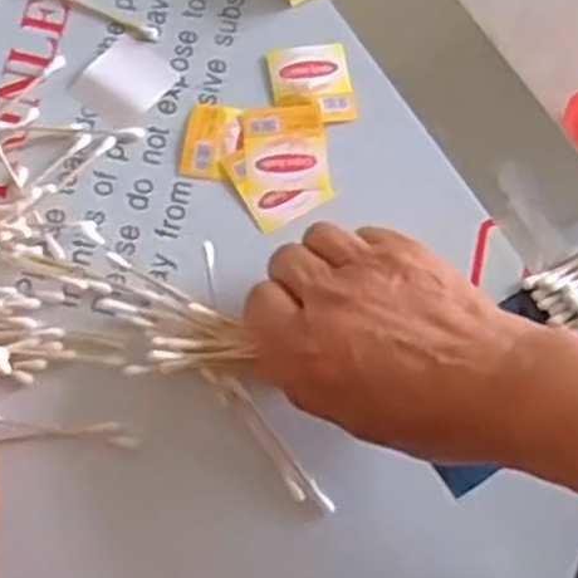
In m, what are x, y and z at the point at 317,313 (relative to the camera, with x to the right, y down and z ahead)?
(0.011, 0.009, 0.371)

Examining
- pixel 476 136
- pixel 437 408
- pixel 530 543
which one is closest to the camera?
pixel 437 408

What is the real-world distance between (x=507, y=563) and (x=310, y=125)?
0.714ft

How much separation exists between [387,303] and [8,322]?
16.9cm

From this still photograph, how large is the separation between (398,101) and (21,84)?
0.187 metres

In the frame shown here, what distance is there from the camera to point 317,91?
1.505 feet

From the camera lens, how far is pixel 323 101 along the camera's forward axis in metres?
0.458

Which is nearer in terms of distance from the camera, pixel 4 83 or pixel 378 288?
pixel 378 288

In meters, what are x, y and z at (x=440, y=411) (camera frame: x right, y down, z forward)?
(0.056, 0.045, 0.354)

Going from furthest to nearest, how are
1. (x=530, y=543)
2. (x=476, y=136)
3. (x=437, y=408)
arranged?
(x=476, y=136)
(x=530, y=543)
(x=437, y=408)

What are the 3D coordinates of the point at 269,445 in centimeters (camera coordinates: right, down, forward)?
(-0.9, 6.8, 41.4)

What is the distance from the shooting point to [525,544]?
16.41 inches

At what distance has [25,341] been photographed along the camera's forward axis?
41.4cm

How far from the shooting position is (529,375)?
344mm

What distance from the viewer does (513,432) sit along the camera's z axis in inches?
13.53

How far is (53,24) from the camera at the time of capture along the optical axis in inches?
18.41

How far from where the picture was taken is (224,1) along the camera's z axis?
47.5cm

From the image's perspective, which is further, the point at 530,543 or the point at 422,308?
the point at 530,543

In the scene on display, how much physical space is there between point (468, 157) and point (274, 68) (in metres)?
0.105

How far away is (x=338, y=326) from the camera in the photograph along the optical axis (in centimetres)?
36.6

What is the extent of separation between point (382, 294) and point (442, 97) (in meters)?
0.143

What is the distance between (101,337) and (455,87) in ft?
0.696
